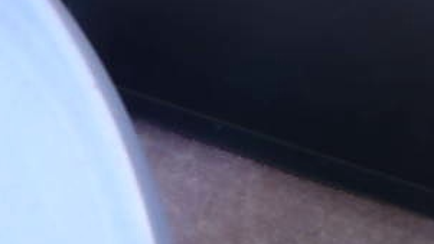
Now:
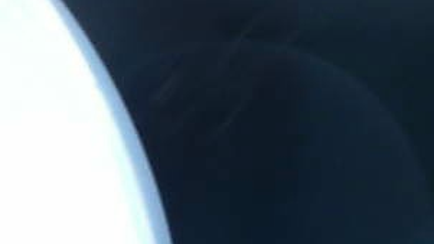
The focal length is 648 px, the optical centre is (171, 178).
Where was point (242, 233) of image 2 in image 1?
[343, 86]
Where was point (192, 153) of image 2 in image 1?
[313, 21]
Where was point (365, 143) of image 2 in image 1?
out of view
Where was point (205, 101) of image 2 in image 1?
out of view
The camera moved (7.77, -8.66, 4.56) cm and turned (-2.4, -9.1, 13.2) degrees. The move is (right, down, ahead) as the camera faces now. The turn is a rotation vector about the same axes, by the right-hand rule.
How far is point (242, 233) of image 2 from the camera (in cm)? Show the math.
Match in image 1: (343, 86)
Lens distortion: small
Without the rotation = (343, 86) rotated by (2.4, 9.1, -13.2) degrees = (429, 1)
Shift in y = 1 − 233 = -232 px
Pixels from centre = 1 − 178 = -177 px
Depth = (focal length × move down − pixels from centre × move ahead) / shift = (648 × (-8.66) − (-177) × 4.56) / (-232) = (-5611.68 − (-807.12)) / (-232) = -4804.56 / (-232) = 20.7 cm
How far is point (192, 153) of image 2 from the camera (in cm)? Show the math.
Match in image 1: (313, 21)
Lens distortion: small
Without the rotation = (313, 21) rotated by (2.4, 9.1, -13.2) degrees = (381, -58)
Shift in y = -58 − 153 = -211 px
Pixels from centre = -58 − 178 = -236 px
Depth = (focal length × move down − pixels from centre × move ahead) / shift = (648 × (-8.66) − (-236) × 4.56) / (-211) = (-5611.68 − (-1076.16)) / (-211) = -4535.52 / (-211) = 21.5 cm
